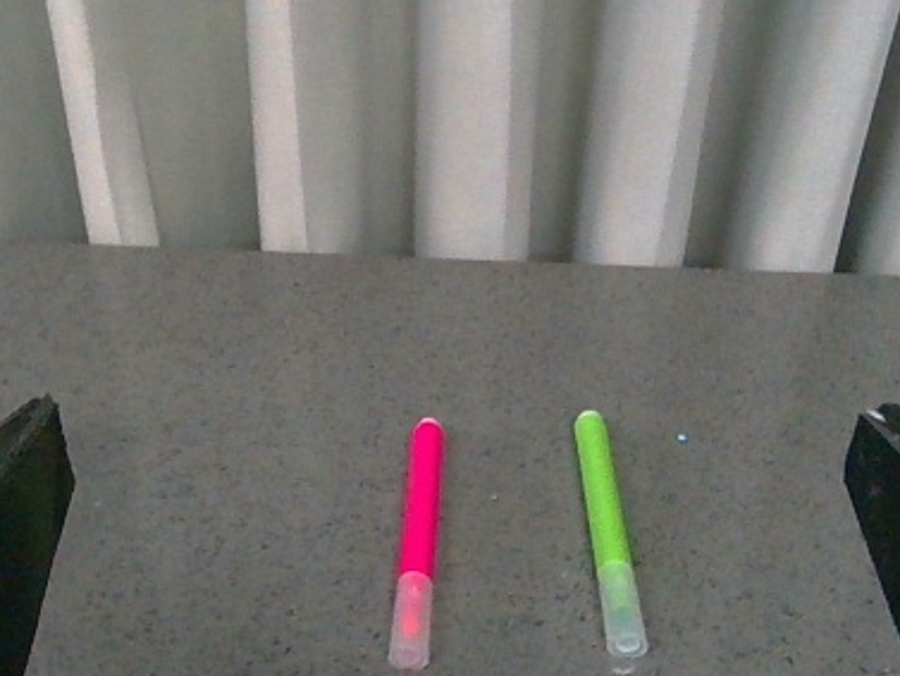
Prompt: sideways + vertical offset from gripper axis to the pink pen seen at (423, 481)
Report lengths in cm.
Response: right: 1.9 centimeters / down: 26.0 centimeters

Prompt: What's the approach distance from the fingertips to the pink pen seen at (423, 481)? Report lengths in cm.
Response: 24.7 centimeters

